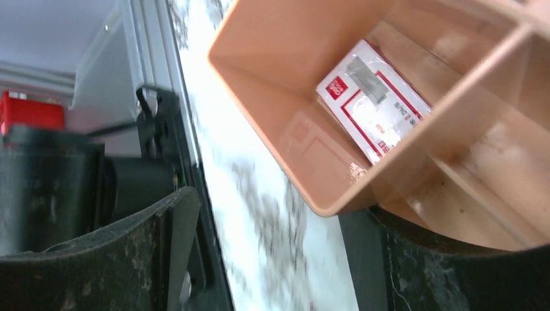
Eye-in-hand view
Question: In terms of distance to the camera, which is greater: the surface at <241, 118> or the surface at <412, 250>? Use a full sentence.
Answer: Between the surface at <241, 118> and the surface at <412, 250>, the one lying at greater depth is the surface at <241, 118>.

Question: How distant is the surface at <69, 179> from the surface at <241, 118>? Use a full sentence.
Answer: As the crow flies, the surface at <241, 118> to the surface at <69, 179> is 0.123 m.

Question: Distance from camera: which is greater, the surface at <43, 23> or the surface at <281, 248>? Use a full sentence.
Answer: Of the surface at <43, 23> and the surface at <281, 248>, the one with the larger depth is the surface at <43, 23>.

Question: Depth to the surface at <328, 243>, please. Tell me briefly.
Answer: The depth at the surface at <328, 243> is 0.173 m.

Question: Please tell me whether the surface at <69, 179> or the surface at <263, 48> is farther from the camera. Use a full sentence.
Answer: Measured from the camera, the farther of the surface at <69, 179> and the surface at <263, 48> is the surface at <69, 179>.

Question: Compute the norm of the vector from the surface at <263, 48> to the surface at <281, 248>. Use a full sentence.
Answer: The surface at <281, 248> lies at a distance from the surface at <263, 48> of about 0.131 m.

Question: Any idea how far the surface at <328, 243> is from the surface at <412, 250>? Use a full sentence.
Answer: In the real scene, the surface at <328, 243> and the surface at <412, 250> are separated by 0.110 m, point to point.

